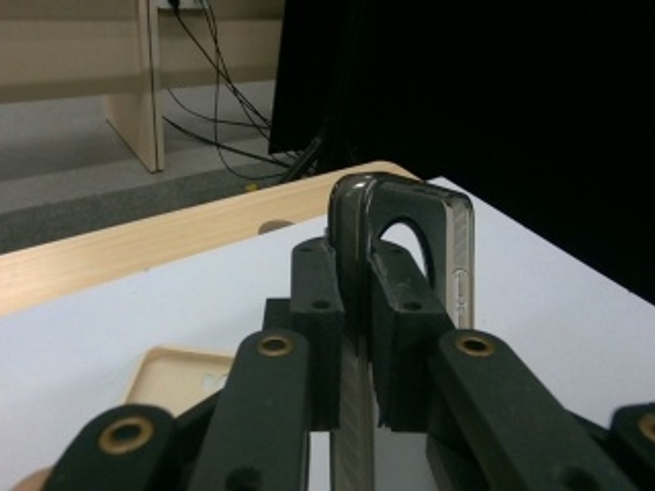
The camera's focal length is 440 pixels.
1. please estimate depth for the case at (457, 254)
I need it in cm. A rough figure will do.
13 centimeters
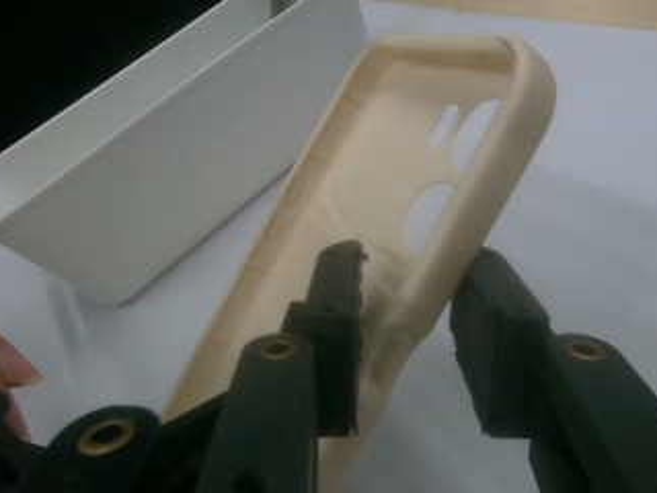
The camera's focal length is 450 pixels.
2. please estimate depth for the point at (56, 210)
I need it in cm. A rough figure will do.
26 centimeters
